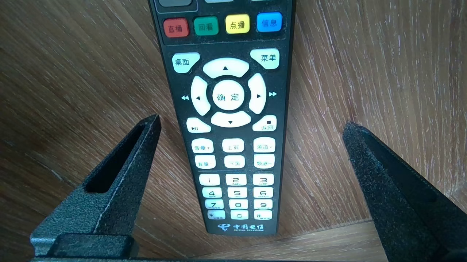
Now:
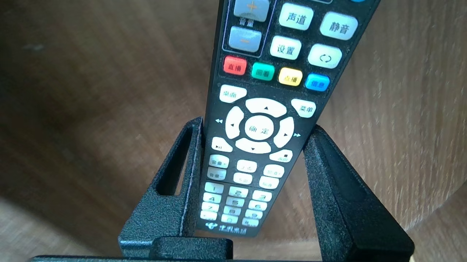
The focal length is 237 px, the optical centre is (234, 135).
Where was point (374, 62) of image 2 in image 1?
[389, 12]
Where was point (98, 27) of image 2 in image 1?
[54, 22]
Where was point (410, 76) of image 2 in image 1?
[436, 22]
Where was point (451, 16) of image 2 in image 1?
out of view
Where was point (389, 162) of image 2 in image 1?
[416, 130]
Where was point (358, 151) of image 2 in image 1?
[379, 123]
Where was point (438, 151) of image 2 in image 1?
out of view
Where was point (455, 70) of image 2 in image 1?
out of view
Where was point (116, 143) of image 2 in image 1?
[105, 154]
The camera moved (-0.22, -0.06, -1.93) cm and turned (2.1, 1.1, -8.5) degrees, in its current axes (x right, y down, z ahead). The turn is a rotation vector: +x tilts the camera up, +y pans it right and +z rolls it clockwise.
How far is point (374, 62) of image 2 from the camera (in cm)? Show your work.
In image 1: (389, 12)
Lens distortion: small
With the camera's turn undone = (389, 12) rotated by (-2.1, -1.1, 8.5) degrees = (395, 47)
Parallax in x = 395 - 374 = 21 px
Pixels from centre = 395 - 234 = 161 px
Depth = (focal length * move right - pixels from centre * move ahead) / parallax = (237 * (-0.22) - 161 * (-1.93)) / 21 = (-52.14 - (-310.73)) / 21 = 258.59 / 21 = 12.3 cm
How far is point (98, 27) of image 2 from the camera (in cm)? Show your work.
In image 1: (54, 22)
Lens distortion: small
With the camera's turn undone = (54, 22) rotated by (-2.1, -1.1, 8.5) degrees = (68, 6)
Parallax in x = 68 - 98 = -30 px
Pixels from centre = 68 - 234 = -166 px
Depth = (focal length * move right - pixels from centre * move ahead) / parallax = (237 * (-0.22) - (-166) * (-1.93)) / (-30) = (-52.14 - 320.38) / (-30) = -372.52 / (-30) = 12.4 cm
